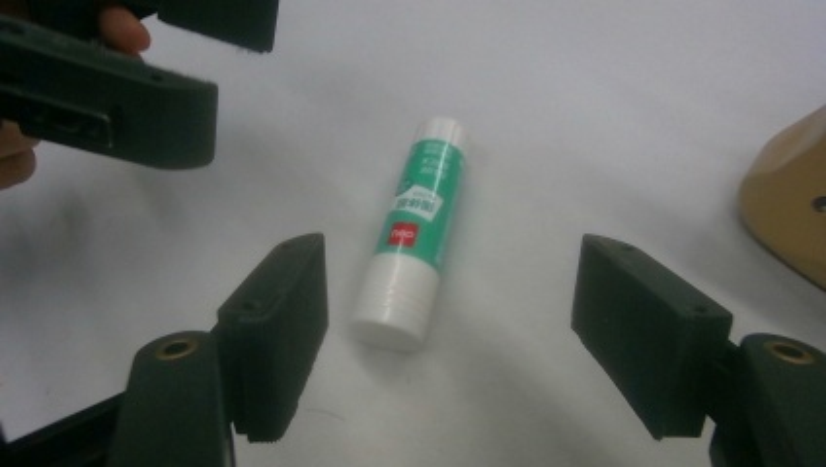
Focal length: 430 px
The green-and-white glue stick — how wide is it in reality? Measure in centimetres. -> 2.2
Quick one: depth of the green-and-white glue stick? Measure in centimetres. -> 13.4
